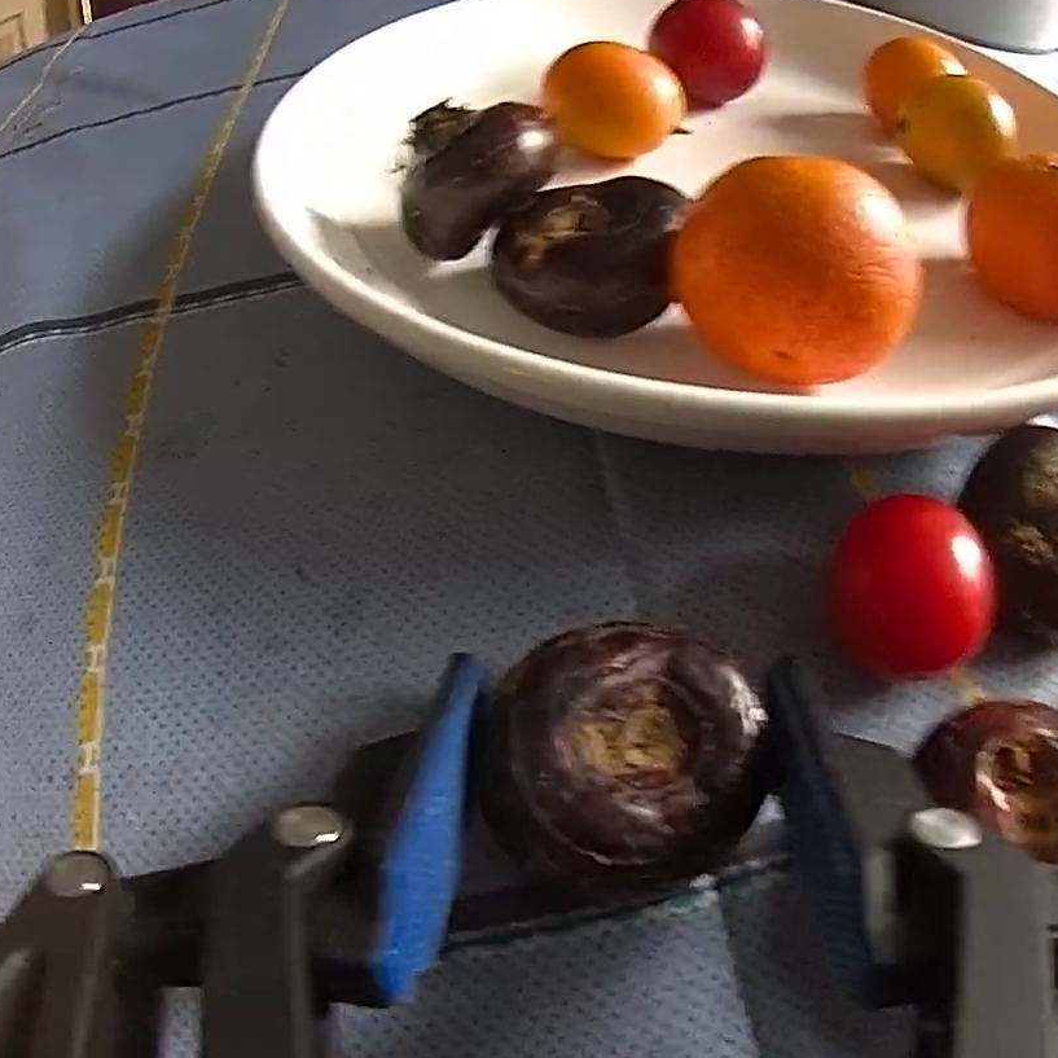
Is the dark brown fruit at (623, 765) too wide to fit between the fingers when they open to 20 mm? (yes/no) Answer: yes
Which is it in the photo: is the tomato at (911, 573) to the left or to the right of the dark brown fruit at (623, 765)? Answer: right
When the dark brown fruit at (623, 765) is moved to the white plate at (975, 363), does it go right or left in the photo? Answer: right
